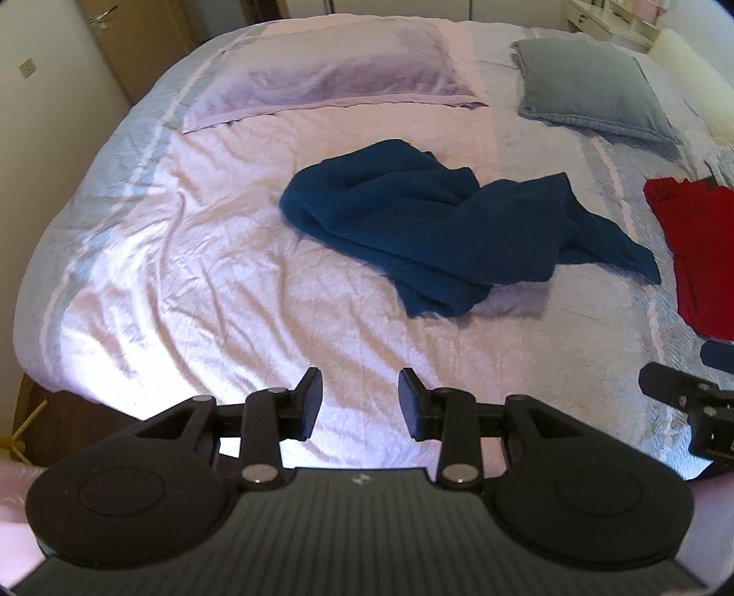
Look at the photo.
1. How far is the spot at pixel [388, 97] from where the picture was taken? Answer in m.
Seen from the camera, the spot at pixel [388, 97] lies at a depth of 0.713 m.
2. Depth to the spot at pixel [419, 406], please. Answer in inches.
Seen from the camera, the spot at pixel [419, 406] lies at a depth of 4.0 in.
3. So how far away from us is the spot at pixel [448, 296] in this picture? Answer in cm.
Seen from the camera, the spot at pixel [448, 296] lies at a depth of 45.8 cm.
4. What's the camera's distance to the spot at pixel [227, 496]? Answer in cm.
From where the picture was taken, the spot at pixel [227, 496] is about 5.3 cm away.
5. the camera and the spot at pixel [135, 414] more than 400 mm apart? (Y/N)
Y
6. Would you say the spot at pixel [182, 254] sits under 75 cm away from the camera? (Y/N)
Y
